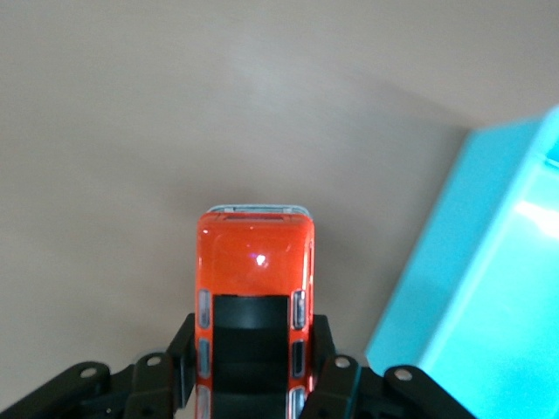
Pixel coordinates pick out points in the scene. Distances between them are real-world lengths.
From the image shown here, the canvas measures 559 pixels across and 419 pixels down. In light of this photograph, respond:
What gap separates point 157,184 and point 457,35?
0.29 m

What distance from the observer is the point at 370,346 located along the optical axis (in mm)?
332

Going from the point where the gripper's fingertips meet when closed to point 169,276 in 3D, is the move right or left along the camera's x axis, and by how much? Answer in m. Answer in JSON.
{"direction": "left", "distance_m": 0.098}

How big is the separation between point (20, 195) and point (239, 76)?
231 millimetres

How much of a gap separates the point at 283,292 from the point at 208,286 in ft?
0.09

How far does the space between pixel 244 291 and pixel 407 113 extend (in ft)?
0.79

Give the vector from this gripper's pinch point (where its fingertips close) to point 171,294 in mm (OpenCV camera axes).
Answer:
(-97, 22, 166)

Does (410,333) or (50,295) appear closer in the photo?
(410,333)

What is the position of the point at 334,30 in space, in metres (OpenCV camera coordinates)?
(0.045, -0.153, 0.286)

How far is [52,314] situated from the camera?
0.33 meters

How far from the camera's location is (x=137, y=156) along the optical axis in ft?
1.00

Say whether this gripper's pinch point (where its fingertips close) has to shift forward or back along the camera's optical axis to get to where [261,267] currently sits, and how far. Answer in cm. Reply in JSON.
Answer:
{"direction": "back", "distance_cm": 3.7}

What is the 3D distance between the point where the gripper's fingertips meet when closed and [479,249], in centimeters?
15.6

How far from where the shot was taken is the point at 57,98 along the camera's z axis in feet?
0.97

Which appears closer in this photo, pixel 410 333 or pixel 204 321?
pixel 204 321

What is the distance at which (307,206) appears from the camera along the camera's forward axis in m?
0.31

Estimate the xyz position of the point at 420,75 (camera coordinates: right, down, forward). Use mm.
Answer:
(121, -118, 292)

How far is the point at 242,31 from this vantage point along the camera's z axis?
286mm

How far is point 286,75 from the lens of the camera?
0.29 metres

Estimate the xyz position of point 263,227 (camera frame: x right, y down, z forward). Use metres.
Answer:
(-0.007, 0.006, 0.127)

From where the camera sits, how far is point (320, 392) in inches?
3.75

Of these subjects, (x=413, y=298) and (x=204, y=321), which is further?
(x=413, y=298)

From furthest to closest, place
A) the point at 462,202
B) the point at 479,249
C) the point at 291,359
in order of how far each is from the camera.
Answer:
1. the point at 462,202
2. the point at 479,249
3. the point at 291,359

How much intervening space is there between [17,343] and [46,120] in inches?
8.94

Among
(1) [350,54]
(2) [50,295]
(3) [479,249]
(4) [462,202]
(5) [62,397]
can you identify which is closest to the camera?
(5) [62,397]

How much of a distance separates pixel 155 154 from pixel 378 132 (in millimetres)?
202

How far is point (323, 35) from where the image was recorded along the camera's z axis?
0.939 feet
